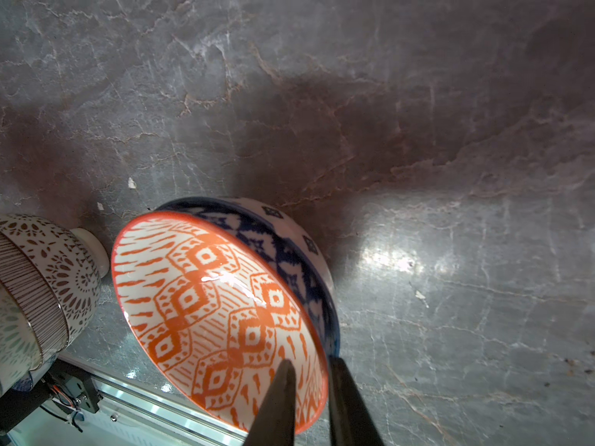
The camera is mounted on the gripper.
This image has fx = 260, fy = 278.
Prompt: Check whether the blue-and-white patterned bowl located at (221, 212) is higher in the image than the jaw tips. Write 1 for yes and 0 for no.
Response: 1

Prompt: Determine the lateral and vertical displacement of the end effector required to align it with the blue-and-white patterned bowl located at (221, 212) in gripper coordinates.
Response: 3.2 cm left / 5.0 cm up

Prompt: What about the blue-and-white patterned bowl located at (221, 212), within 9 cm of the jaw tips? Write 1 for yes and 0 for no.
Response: 1

